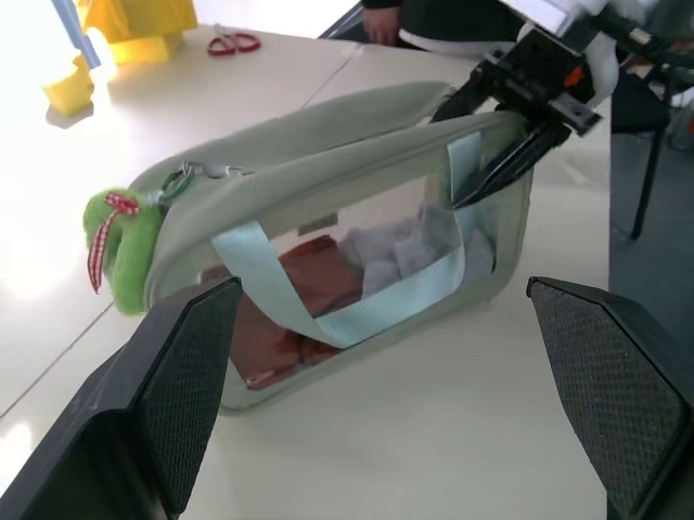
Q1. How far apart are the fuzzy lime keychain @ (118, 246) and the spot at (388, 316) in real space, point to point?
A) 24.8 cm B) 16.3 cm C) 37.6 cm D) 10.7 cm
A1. B

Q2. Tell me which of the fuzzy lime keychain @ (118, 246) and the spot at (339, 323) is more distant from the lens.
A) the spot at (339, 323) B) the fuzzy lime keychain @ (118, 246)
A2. A

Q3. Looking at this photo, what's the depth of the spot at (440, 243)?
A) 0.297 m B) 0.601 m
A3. A

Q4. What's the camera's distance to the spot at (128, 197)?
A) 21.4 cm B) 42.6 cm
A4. A

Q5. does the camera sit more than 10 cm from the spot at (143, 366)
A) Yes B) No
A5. B

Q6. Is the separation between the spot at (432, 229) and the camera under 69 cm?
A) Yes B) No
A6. A

